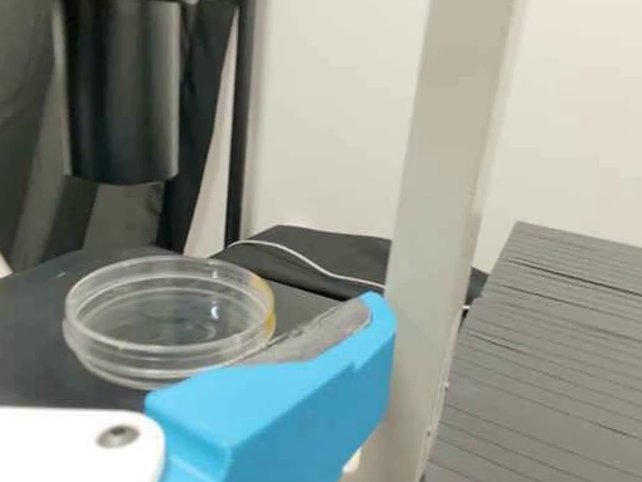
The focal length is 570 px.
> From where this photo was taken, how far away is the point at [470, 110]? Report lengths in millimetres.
~157 millimetres
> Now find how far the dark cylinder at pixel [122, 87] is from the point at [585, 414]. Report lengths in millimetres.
~267 millimetres
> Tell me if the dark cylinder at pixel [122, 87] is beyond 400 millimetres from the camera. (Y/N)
N
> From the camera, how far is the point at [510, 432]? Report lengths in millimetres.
~272 millimetres
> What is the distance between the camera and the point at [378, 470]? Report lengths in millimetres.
~202 millimetres
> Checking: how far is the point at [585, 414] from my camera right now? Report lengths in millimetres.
~294 millimetres
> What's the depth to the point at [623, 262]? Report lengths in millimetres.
~552 millimetres
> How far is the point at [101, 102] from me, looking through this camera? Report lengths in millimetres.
~211 millimetres
